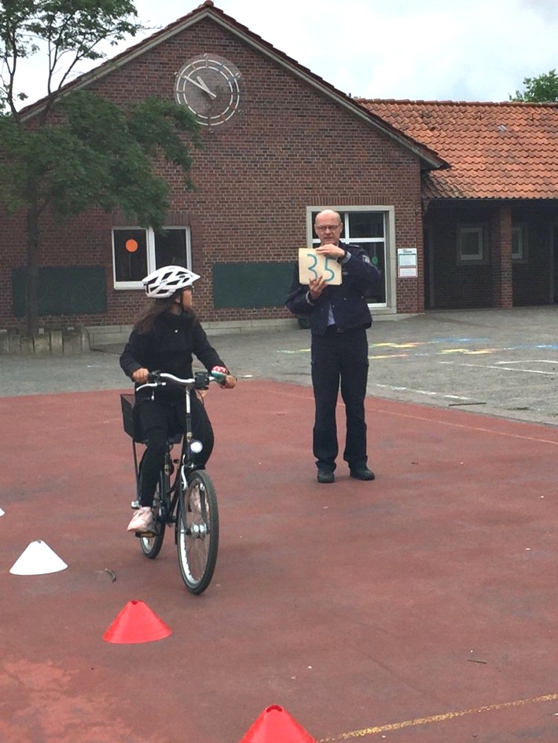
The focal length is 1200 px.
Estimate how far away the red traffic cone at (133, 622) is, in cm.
537.1
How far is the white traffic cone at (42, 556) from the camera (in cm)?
674.6
